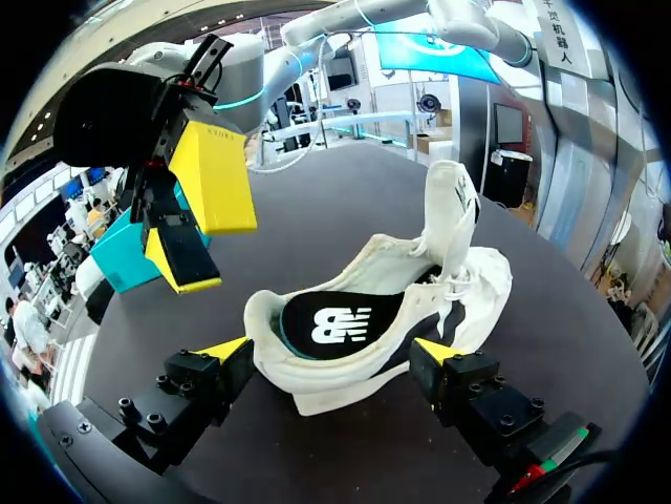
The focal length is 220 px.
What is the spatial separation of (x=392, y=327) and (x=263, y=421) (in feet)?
0.53

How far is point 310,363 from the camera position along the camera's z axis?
13.2cm

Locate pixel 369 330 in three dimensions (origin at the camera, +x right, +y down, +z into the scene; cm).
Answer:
(2.7, 5.4, 15.8)

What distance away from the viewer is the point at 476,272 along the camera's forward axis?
0.17m

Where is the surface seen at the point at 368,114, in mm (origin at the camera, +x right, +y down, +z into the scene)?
(403, -1633, 2151)

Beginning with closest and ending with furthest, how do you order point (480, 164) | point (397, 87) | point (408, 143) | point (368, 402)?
point (368, 402) < point (480, 164) < point (408, 143) < point (397, 87)

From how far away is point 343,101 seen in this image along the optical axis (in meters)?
5.09

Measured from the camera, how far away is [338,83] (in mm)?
4439

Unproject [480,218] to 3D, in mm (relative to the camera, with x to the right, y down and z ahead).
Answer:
(290, -76, 364)

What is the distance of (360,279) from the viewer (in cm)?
18.4

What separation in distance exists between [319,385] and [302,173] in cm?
68.3

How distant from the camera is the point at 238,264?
37.0 centimetres

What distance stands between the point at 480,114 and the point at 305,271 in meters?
2.07

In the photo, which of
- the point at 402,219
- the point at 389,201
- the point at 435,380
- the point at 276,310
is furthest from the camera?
the point at 389,201

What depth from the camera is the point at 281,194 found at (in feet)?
1.92

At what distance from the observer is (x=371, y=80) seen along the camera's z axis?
3709 mm

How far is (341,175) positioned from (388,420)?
61.0 centimetres

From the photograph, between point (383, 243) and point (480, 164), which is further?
point (480, 164)

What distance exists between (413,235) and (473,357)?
309mm

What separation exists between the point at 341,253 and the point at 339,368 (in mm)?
229

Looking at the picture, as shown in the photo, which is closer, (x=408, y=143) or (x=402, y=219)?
(x=402, y=219)

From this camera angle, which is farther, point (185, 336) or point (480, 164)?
point (480, 164)

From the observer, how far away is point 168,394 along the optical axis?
44mm
